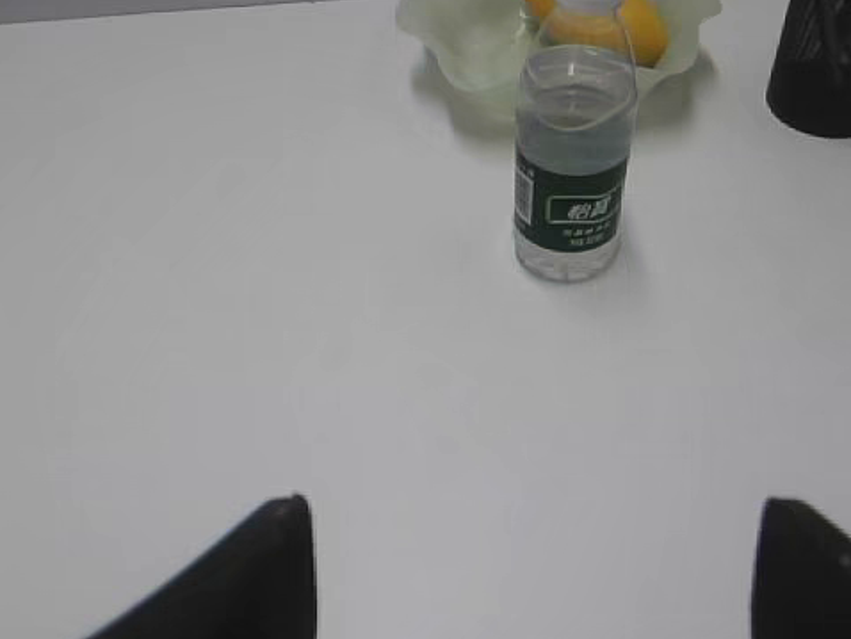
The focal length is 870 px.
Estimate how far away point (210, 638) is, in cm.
8.6
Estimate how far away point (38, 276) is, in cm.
47.8
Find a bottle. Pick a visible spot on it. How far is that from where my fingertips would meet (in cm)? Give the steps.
Where the fingertips would meet: pixel (530, 585), depth ≈ 12.0 cm
Bottle: pixel (575, 107), depth ≈ 40.2 cm
Forward = object depth - fingertip depth = 40.2 - 12.0 = 28.2 cm
Right of the fingertips ≈ 2.7 cm
Down from the fingertips ≈ -13.6 cm
Total distance = √(forward² + right² + down²) = √(28.2² + 2.7² + (-13.6)²) = 31.4 cm
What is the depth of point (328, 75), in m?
0.61
